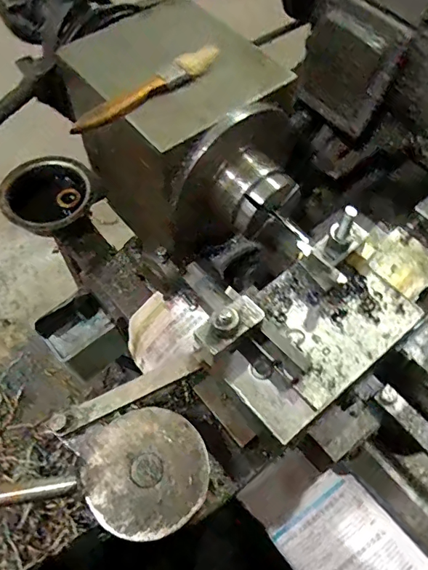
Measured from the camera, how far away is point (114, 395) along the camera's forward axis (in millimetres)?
397

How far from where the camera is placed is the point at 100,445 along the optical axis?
15.04 inches

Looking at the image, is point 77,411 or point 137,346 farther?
point 137,346

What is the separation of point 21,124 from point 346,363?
119.7 cm

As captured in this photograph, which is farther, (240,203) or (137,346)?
(137,346)

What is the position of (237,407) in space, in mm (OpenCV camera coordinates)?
(21, 108, 406)

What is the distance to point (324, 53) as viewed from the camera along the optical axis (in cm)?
58.7

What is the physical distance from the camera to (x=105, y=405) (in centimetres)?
39.0

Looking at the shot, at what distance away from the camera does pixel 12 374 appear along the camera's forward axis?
1.307 m

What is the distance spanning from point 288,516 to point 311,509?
2.6 cm

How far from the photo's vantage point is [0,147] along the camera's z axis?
4.257ft

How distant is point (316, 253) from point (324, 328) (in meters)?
0.066

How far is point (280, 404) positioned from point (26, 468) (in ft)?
3.449

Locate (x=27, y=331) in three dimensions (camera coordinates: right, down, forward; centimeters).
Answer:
(-57.0, 14.1, 141.3)

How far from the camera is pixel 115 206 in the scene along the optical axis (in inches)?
22.07

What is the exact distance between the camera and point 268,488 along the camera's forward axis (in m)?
0.502

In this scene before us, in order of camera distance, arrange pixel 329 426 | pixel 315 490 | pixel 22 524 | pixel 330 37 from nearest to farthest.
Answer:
pixel 329 426
pixel 315 490
pixel 330 37
pixel 22 524

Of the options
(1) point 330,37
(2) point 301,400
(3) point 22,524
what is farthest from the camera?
(3) point 22,524

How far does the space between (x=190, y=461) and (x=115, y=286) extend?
1.164ft

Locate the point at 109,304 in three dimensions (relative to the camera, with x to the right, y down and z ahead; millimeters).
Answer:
(-151, 28, 668)

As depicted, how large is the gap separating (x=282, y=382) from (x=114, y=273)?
14.99 inches

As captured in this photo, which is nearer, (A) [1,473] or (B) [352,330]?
(B) [352,330]

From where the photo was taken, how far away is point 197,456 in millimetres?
372
